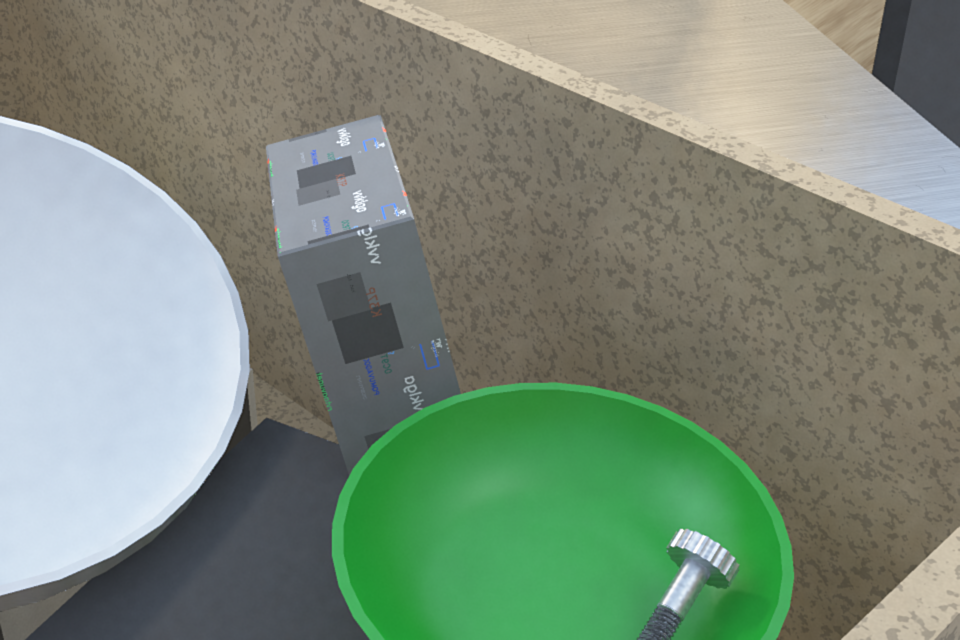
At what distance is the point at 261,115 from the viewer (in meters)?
0.596

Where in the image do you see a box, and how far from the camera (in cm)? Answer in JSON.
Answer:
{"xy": [358, 280], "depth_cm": 40.7}

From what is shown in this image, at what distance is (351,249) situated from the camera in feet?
1.319

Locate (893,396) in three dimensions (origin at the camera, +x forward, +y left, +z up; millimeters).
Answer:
(416, -121, -22)

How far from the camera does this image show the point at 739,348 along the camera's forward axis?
452 millimetres

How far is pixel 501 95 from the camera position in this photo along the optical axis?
485mm

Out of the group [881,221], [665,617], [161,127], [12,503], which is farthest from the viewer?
[161,127]

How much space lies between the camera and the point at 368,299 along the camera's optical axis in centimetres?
41.0

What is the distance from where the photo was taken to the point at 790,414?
448mm

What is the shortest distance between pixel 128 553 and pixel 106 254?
13.9cm

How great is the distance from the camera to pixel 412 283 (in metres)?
0.410

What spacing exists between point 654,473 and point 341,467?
9.9cm

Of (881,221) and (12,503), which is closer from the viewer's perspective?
(881,221)

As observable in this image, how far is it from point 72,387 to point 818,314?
261mm

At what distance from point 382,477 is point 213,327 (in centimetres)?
12.3

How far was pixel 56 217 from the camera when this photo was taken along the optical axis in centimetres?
51.8

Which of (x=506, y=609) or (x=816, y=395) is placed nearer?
(x=506, y=609)

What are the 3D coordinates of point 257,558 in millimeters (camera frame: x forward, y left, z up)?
(417, 65, -70)
